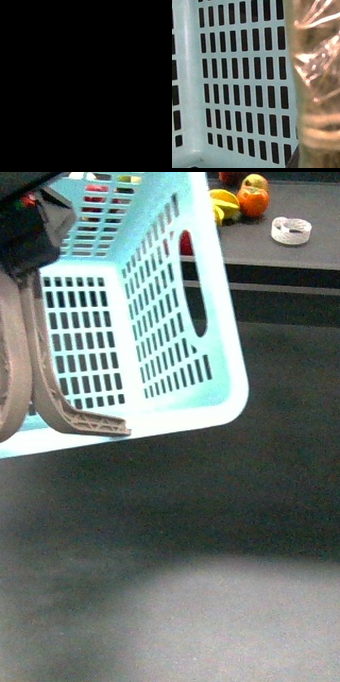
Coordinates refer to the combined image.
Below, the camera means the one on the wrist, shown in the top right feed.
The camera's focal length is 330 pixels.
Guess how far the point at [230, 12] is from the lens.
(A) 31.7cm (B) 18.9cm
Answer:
A
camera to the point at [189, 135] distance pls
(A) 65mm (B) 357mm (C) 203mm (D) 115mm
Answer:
B
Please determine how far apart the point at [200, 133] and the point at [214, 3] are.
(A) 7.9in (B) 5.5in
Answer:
B
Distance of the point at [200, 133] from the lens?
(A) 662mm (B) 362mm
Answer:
B
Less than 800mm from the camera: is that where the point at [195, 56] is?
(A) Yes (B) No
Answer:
A
